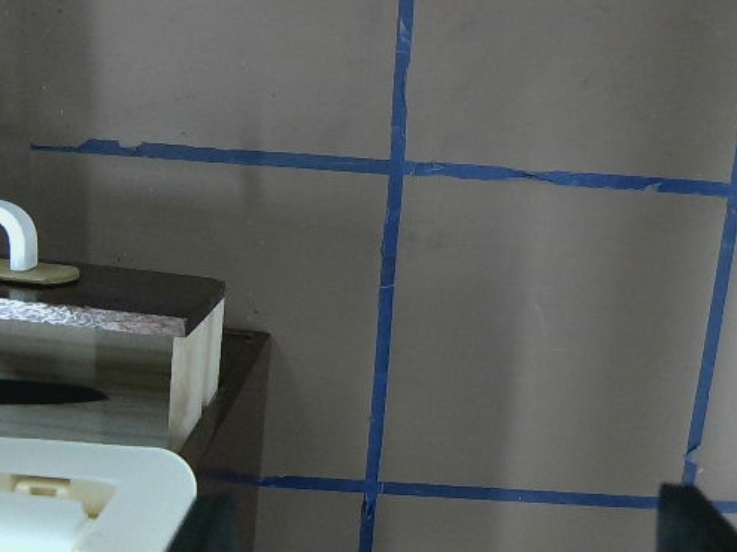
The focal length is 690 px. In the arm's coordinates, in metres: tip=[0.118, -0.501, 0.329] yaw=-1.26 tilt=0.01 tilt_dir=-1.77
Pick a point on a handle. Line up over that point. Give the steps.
Handle: pixel (9, 215)
Spot straight below the gripper: (402, 280)
Error right in the image ≈ -0.208 m
Error up in the image ≈ 0.059 m
Image right, in the arm's axes = (cos(yaw), sin(yaw)) = (cos(-1.26), sin(-1.26)) = (0.306, -0.952)
Image up, in the arm's axes = (-sin(yaw), cos(yaw)) = (0.952, 0.306)
Move = error right × image right + error up × image up = -0.208 × (0.306, -0.952) + 0.059 × (0.952, 0.306) = (-0.007, 0.216) m
Target = tip + move = (0.118, -0.501) + (-0.007, 0.216) = (0.111, -0.285) m
Distance to move = √((-0.007)² + 0.216²) = 0.216 m
Lined up to begin with (within 0.02 m)? 0.216 ≥ 0.02, so no
